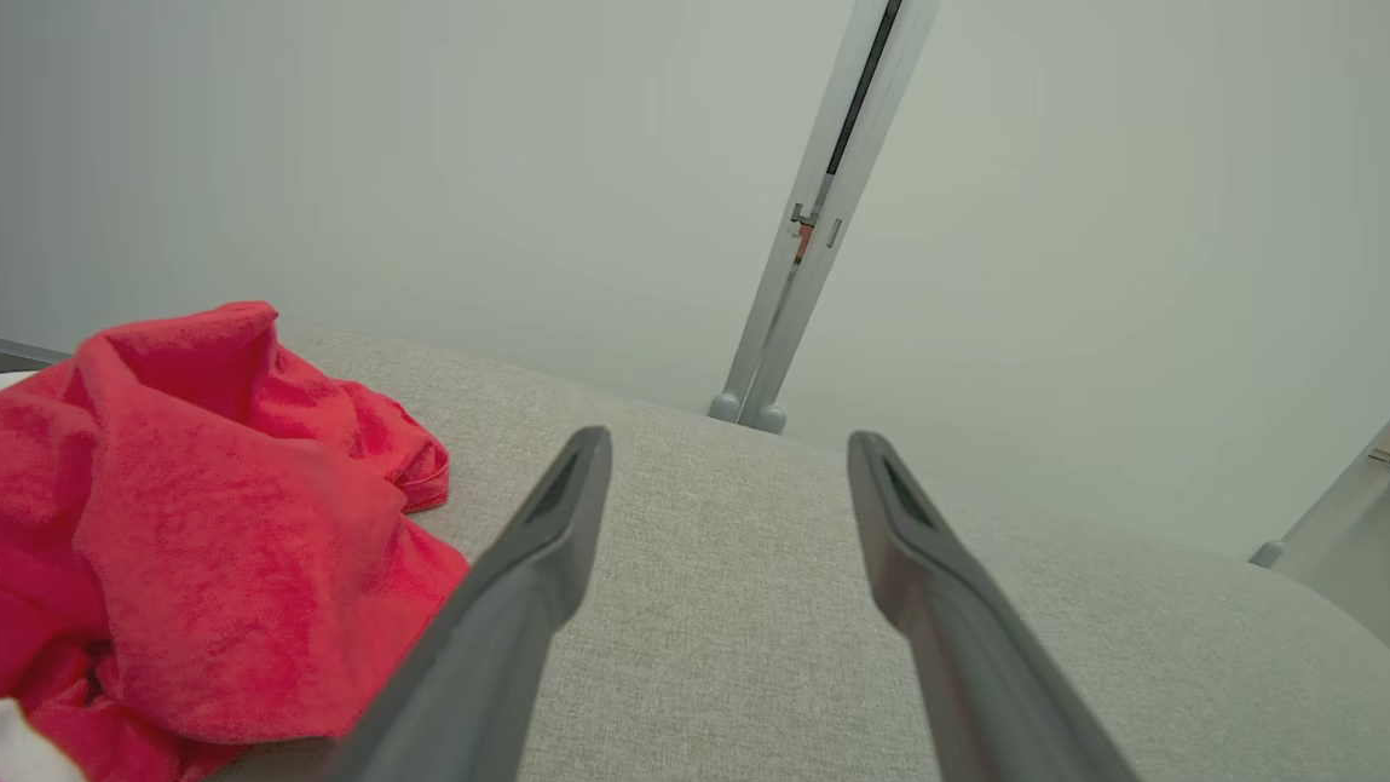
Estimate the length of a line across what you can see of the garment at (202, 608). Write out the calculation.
Real size: about 15.4 cm
Edge pixels: (202, 314), (202, 778)
Apparent size = 778 - 314 = 464 px
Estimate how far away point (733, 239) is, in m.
0.723
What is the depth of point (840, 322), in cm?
77.8
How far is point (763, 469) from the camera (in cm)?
42.9
